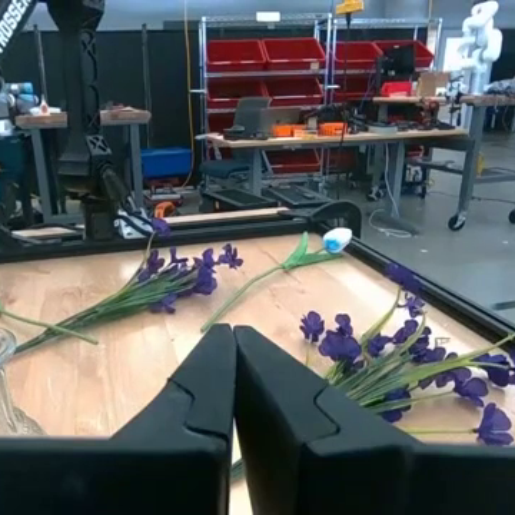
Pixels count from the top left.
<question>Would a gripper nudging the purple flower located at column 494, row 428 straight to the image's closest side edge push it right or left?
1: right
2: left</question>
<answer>1</answer>
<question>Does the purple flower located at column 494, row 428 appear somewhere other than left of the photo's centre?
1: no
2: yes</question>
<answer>2</answer>
